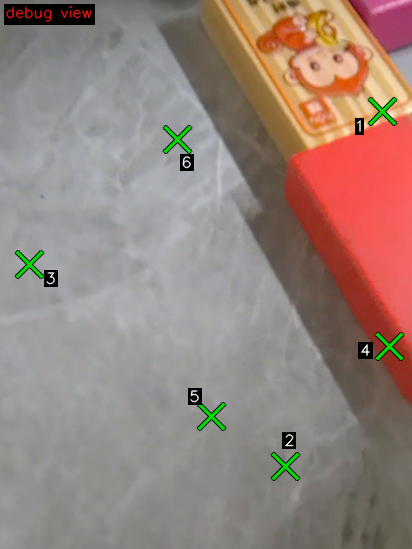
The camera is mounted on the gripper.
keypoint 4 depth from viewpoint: 10.9cm.
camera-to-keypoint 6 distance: 14.8cm.
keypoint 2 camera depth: 10.6cm.
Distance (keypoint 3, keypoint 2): 7.5cm.
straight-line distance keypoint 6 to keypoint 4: 7.7cm.
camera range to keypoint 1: 13.0cm.
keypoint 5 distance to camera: 11.3cm.
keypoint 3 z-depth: 13.3cm.
